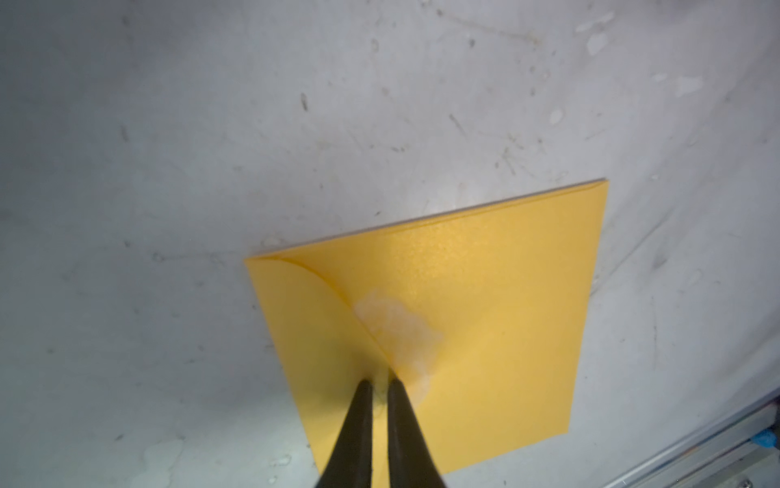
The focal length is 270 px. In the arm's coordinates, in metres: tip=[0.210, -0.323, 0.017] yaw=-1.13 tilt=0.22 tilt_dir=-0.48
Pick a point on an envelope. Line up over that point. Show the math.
Envelope: at (506, 295)
Where the gripper would land: (382, 389)
Offset right in the picture ≈ 0.043 m
Offset up in the picture ≈ 0.031 m
Picture right, in the arm's axes = (cos(yaw), sin(yaw)) = (cos(-1.13), sin(-1.13)) = (0.427, -0.904)
Picture up, in the arm's axes = (-sin(yaw), cos(yaw)) = (0.904, 0.427)
Move = offset right × picture right + offset up × picture up = 0.043 × (0.427, -0.904) + 0.031 × (0.904, 0.427) = (0.046, -0.026) m
Target = tip + move = (0.210, -0.323) + (0.046, -0.026) = (0.256, -0.349) m
Length of the move = √(0.046² + (-0.026)²) = 0.053 m
Already lined up (within 0.02 m)? 0.053 ≥ 0.02, so no
